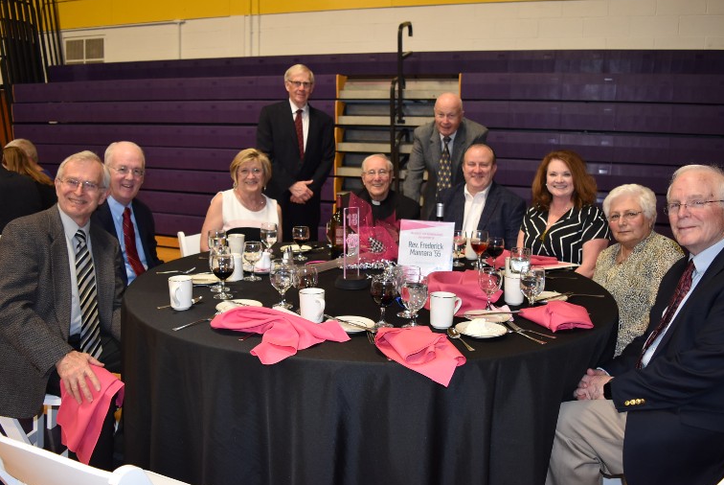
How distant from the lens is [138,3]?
9106 millimetres

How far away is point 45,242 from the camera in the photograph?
2152 mm

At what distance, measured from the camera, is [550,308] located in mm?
1934

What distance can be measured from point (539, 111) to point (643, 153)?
1114mm

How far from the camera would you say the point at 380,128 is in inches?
276

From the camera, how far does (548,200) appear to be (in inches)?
138

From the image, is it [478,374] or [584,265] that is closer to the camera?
[478,374]

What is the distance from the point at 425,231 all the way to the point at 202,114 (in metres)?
6.03

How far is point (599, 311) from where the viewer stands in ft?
6.91

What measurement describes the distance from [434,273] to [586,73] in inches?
186

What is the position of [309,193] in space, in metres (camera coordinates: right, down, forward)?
(-0.42, -0.40, 4.71)

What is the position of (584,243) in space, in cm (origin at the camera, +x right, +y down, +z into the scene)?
(123, 1, 324)

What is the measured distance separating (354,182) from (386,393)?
572 cm

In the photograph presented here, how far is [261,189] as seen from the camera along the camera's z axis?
3.93 meters

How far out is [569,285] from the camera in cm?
252

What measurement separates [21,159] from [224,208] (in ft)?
6.17

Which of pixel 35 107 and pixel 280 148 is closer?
pixel 280 148

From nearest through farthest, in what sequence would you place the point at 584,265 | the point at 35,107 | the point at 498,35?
the point at 584,265
the point at 498,35
the point at 35,107

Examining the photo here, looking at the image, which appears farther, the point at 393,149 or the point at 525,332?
the point at 393,149

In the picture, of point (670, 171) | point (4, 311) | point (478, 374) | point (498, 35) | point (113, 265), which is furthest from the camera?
point (498, 35)

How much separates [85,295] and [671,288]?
221cm

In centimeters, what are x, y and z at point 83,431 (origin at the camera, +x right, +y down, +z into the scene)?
(-88, 60, 187)

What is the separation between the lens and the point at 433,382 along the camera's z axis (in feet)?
5.07
